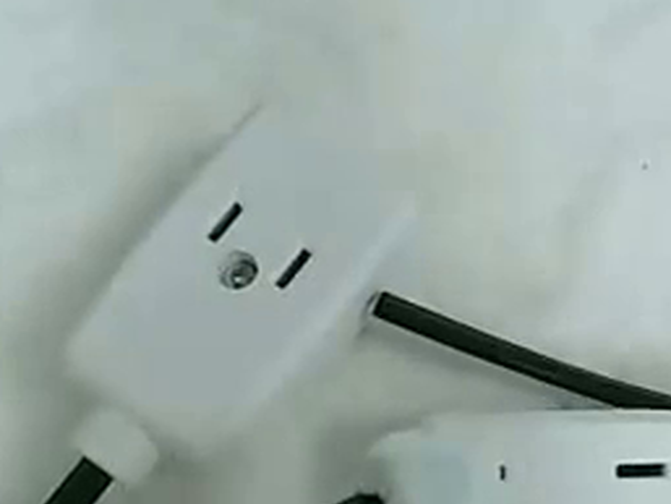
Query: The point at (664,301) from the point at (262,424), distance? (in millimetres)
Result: 64 millimetres
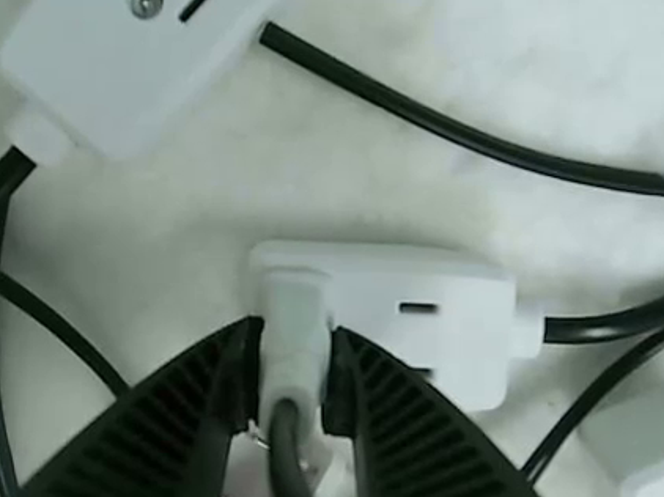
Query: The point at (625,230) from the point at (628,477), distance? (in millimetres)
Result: 48 millimetres
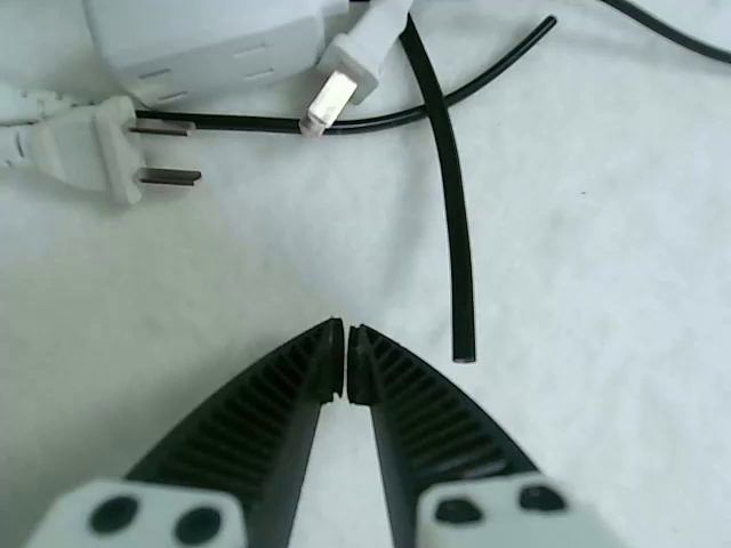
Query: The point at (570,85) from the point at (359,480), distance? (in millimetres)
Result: 122 millimetres
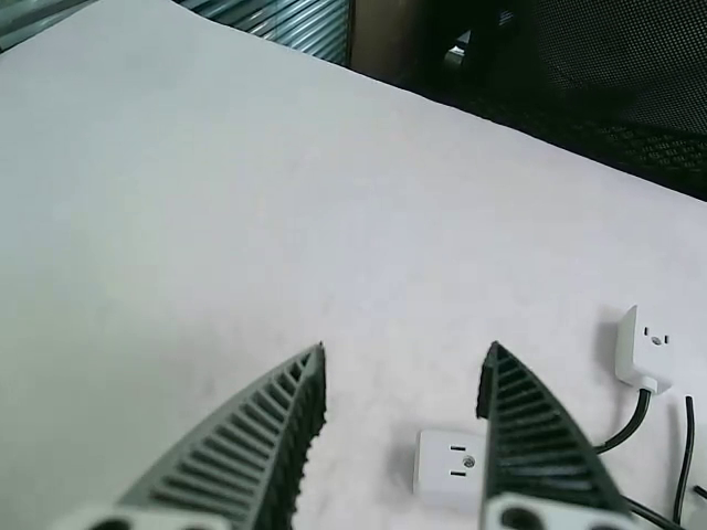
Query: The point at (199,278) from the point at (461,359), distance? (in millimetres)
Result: 171 millimetres
